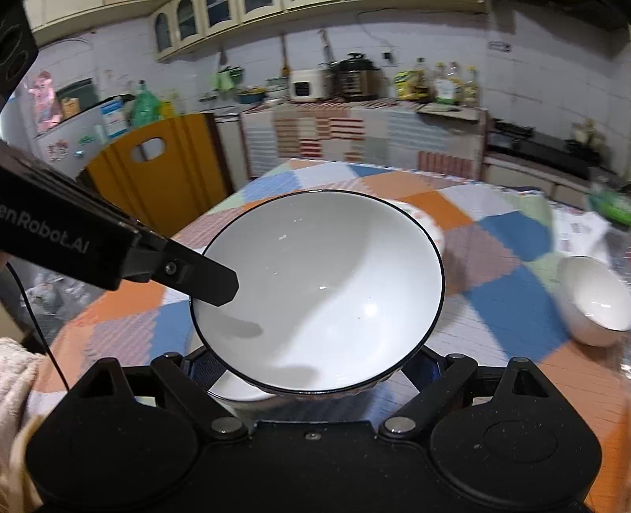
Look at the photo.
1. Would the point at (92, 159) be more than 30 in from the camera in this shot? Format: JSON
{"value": false}
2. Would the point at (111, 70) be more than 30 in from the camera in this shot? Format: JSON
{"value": true}
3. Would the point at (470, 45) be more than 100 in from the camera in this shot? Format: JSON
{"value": false}
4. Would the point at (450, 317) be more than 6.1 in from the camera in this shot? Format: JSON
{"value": true}
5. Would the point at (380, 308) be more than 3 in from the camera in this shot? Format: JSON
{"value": true}
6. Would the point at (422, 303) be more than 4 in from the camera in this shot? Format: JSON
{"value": true}
